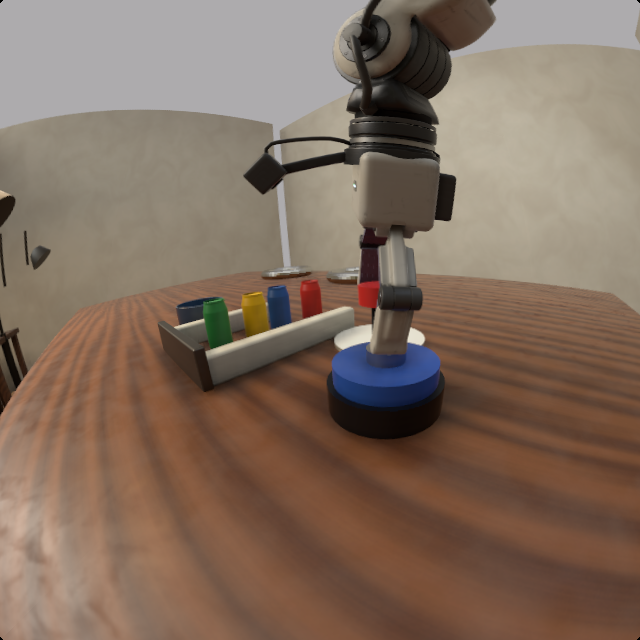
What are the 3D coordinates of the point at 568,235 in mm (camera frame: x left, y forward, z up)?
(-2168, 1577, 737)

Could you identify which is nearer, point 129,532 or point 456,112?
point 129,532

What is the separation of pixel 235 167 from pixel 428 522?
4006 mm

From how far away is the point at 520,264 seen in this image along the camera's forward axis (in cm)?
199.5

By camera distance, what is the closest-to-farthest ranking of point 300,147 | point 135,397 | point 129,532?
point 129,532, point 135,397, point 300,147

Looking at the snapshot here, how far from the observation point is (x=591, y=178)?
1.240 meters

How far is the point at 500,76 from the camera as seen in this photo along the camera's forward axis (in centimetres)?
143.1

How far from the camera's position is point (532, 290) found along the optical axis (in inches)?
27.26

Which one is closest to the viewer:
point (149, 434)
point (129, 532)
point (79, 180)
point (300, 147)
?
point (129, 532)

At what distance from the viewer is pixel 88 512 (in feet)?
0.352

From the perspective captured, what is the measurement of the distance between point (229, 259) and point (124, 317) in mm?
2770

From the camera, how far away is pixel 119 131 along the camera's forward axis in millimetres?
2008

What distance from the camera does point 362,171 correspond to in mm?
147

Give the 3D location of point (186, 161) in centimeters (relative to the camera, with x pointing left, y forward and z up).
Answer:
(168.0, 272.3, 199.5)

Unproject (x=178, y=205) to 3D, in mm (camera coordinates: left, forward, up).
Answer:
(1723, 2793, 1395)

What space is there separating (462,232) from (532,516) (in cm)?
276.6

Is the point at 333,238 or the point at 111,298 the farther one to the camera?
the point at 333,238

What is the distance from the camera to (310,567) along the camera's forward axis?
0.321 feet

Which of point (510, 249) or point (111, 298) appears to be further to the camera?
point (111, 298)

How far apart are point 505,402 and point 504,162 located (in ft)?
8.828

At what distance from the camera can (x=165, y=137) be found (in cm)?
244.0

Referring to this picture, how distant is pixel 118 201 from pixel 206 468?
3347mm

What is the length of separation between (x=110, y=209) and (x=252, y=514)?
337.6 cm
